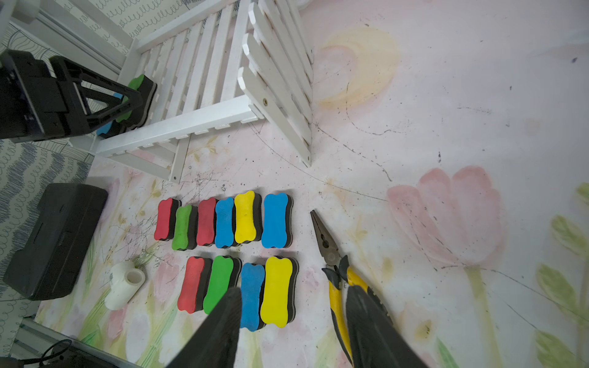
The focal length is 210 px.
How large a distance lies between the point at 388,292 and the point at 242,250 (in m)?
0.202

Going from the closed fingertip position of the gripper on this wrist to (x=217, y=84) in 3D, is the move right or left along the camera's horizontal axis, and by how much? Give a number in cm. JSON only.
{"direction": "left", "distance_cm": 8.8}

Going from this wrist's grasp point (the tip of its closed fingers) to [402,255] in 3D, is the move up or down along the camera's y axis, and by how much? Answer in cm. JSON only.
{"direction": "down", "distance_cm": 2.7}

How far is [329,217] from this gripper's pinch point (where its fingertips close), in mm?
185

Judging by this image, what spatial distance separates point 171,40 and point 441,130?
0.416 meters

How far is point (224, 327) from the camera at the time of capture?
7.5 cm

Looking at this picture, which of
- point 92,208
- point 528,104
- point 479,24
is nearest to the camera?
point 528,104

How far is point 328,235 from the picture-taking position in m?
0.259

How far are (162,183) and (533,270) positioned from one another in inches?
22.28

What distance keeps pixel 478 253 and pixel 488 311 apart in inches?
1.85

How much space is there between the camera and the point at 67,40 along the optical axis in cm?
28.6

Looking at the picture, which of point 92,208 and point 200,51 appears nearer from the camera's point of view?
point 200,51

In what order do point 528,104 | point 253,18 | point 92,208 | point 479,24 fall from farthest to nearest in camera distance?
1. point 92,208
2. point 479,24
3. point 528,104
4. point 253,18

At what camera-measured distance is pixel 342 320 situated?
0.222 meters

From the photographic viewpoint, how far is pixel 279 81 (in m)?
0.224

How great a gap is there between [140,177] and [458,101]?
0.620 metres

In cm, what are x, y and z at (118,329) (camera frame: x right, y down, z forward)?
(-31.1, 25.1, 36.9)

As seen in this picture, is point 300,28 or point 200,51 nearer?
point 200,51

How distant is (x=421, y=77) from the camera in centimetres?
28.0

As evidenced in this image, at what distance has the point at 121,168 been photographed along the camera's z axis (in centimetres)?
54.0

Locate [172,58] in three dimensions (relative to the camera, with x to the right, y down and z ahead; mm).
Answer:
(-180, -172, 313)

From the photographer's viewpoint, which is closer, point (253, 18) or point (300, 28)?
point (253, 18)

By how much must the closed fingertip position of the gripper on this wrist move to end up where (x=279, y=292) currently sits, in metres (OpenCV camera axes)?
(-0.016, 0.077, 0.156)

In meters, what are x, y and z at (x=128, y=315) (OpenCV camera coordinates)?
(-0.295, 0.227, 0.371)

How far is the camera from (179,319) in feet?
1.061

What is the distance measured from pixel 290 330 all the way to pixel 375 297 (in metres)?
0.111

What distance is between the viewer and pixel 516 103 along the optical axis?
22.7cm
